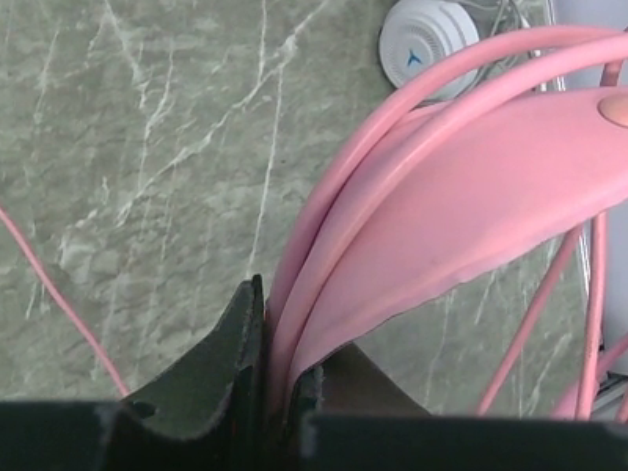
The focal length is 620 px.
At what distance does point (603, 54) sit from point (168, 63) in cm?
41.8

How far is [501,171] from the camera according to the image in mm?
95

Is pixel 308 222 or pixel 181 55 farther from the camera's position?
pixel 181 55

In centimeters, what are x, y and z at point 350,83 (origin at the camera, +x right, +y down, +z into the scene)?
(3.4, -14.1, 56.8)

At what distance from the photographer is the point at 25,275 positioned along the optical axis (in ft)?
1.363

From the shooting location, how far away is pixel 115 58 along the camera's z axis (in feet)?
1.479

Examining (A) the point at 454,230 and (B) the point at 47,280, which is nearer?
(A) the point at 454,230

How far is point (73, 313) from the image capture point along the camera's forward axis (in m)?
0.431

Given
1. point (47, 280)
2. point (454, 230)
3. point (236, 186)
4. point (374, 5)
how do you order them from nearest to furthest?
point (454, 230) → point (47, 280) → point (236, 186) → point (374, 5)

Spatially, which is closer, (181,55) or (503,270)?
(181,55)

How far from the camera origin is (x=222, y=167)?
1.627 ft

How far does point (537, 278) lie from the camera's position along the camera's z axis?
2.325 ft

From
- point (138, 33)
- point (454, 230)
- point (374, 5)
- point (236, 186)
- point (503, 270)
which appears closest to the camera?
point (454, 230)

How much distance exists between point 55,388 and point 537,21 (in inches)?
25.43

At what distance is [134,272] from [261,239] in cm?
10.9

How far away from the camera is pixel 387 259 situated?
0.098 meters

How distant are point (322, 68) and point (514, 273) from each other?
1.049ft

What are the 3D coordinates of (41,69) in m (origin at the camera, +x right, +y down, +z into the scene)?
(-0.189, -0.115, 0.423)

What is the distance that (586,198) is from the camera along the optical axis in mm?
88

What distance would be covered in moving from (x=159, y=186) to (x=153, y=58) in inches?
3.83

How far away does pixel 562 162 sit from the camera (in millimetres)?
92

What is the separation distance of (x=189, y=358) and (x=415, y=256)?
0.039 meters

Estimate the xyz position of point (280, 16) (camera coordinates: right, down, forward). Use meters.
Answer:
(-0.029, -0.190, 0.529)
